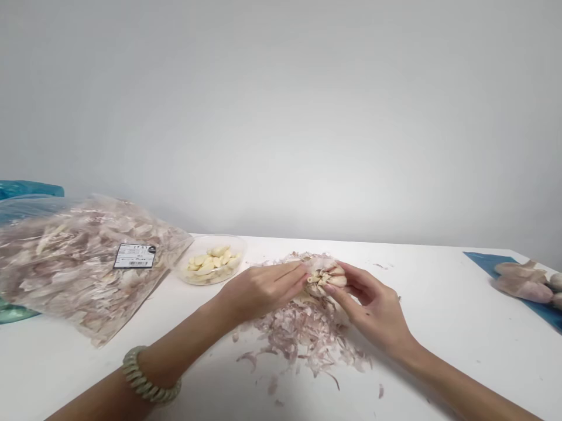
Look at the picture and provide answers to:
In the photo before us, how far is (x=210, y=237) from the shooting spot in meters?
0.50

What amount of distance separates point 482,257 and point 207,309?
0.64 m

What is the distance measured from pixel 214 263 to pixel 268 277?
0.17 meters

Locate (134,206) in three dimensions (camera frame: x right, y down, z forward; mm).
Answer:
(-277, -9, 373)

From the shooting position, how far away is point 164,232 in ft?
1.17

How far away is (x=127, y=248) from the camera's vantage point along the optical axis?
0.942 ft

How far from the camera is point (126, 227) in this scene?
0.30 metres

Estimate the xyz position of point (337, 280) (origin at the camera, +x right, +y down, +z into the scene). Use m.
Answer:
(0.074, 0.119, 0.232)

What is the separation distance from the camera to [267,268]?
215mm

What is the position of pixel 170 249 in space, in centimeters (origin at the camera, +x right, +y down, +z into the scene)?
(-20.0, 9.5, 35.3)

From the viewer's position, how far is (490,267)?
39.7cm

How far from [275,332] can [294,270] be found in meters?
0.12

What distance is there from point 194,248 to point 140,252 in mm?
151

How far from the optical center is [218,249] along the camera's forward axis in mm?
354

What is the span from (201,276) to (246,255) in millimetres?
125

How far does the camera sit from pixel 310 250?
453mm

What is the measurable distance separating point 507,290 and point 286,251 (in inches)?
17.03

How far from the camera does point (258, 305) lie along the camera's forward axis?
0.628 feet
